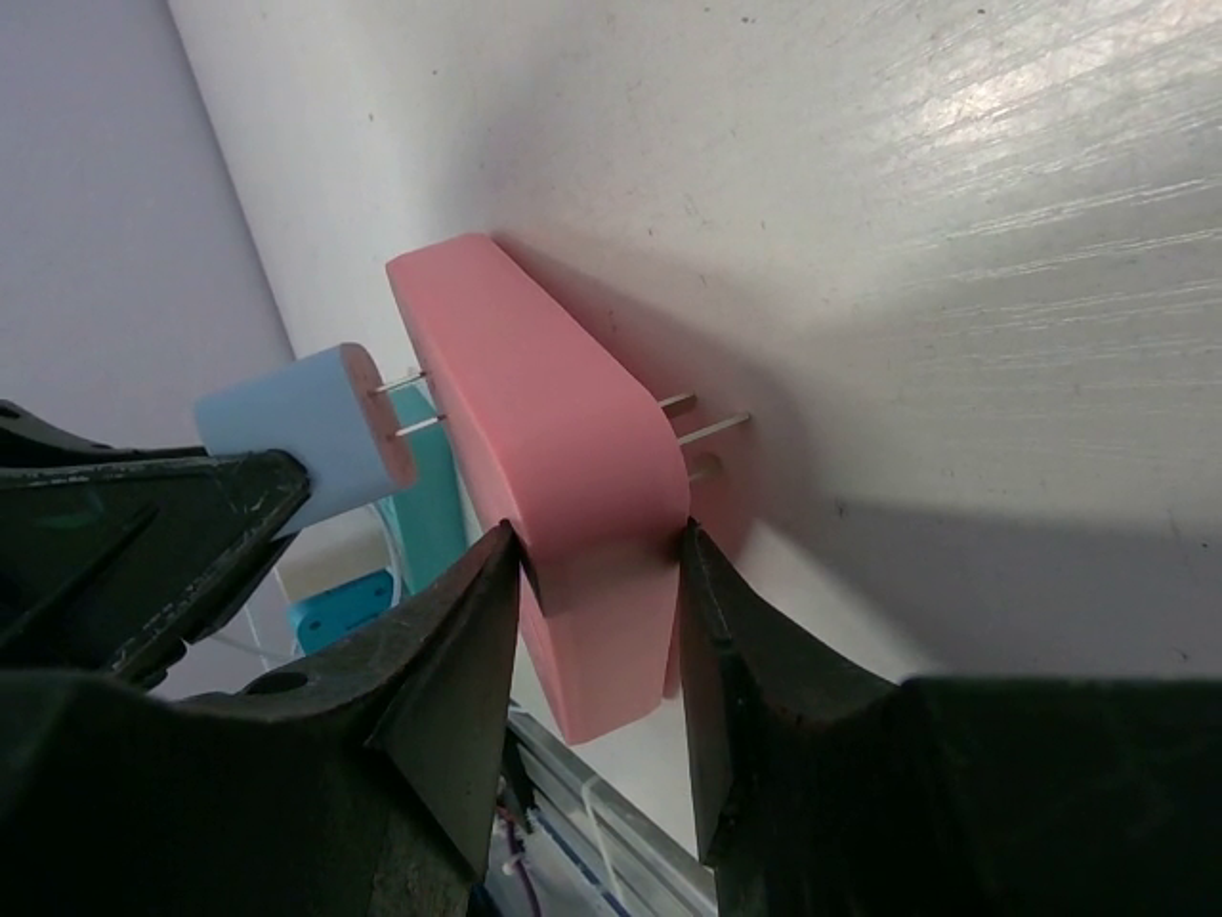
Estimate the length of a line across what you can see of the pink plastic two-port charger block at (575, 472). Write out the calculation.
Physical size ≈ 13.3 cm
Opposite edges: (485, 236), (660, 695)
Size in the image = √((660 - 485)² + (695 - 236)²) = 491 px
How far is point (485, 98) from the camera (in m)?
0.198
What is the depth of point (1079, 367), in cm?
8.8
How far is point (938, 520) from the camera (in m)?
0.115
